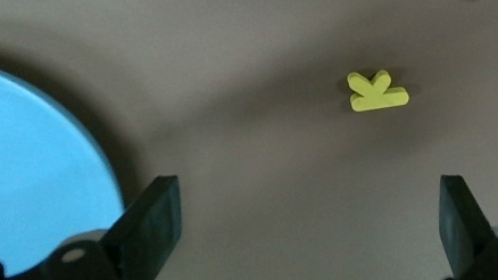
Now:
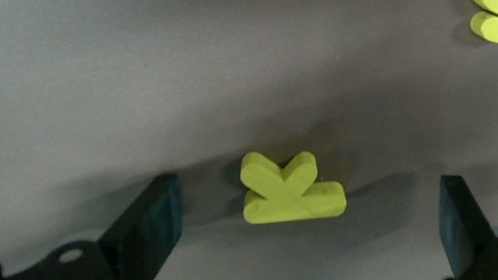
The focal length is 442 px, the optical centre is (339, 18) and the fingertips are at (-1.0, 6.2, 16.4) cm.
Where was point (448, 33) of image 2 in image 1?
out of view
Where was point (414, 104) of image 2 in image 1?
[441, 37]
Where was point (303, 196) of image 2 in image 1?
[384, 94]
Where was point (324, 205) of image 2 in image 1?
[396, 98]
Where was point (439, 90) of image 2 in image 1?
[455, 28]
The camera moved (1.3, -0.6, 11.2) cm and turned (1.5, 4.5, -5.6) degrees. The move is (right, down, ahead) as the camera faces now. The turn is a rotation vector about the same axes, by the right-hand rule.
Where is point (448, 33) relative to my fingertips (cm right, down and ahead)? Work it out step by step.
In image 1: out of view, so can't triangulate
Depth by eye ≈ 14.5 cm
Right of the camera = (x - centre x) · depth / focal length = (448 - 339) · 14.5 / 442 = 3.6 cm
Down from the camera = (y - centre y) · depth / focal length = (33 - 18) · 14.5 / 442 = 0.5 cm
From the fingertips = (right, down, depth) - fingertips = (3.6, 0.5, 14.5) - (-1.0, 6.2, 16.4) = (4.6, -5.7, -1.9) cm
Is that point where the fingertips would close? no
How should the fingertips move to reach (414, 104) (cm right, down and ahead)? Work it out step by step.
In image 1: (441, 37)
Lens distortion: small
With the camera's turn undone = (441, 37) rotated by (-1.5, -4.5, 5.6) degrees = (402, 56)
Parallax in y = 56 - 104 = -48 px
Pixels from centre = 56 - 18 = 38 px
Depth = (focal length · move down - pixels from centre · move ahead) / parallax = (442 · (-0.6) - 38 · 11.2) / (-48) = (-265.2 - 425.6) / (-48) = -690.8 / (-48) = 14.4 cm
Right of the camera = (x - centre x) · depth / focal length = (414 - 339) · 14.4 / 442 = 2.4 cm
Down from the camera = (y - centre y) · depth / focal length = (104 - 18) · 14.4 / 442 = 2.8 cm
From the fingertips = (right, down, depth) - fingertips = (2.4, 2.8, 14.4) - (-1.0, 6.2, 16.4) = (3.4, -3.4, -2.0) cm
Is that point where the fingertips would close? no
